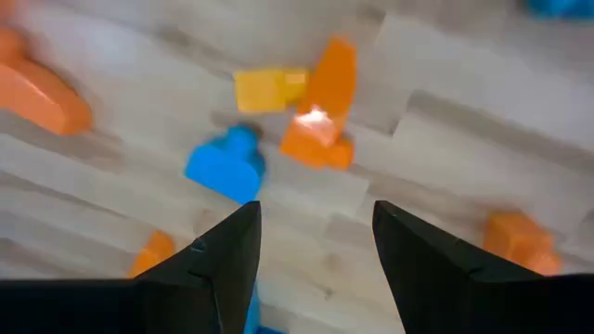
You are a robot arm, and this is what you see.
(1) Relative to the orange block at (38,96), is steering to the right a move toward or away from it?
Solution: Away from
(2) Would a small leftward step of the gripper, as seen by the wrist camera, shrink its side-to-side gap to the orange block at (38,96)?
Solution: Yes
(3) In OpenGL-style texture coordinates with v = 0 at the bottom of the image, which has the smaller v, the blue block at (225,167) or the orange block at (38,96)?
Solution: The blue block
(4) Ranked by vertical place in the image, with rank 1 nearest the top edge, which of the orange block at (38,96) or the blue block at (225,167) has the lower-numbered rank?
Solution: The orange block
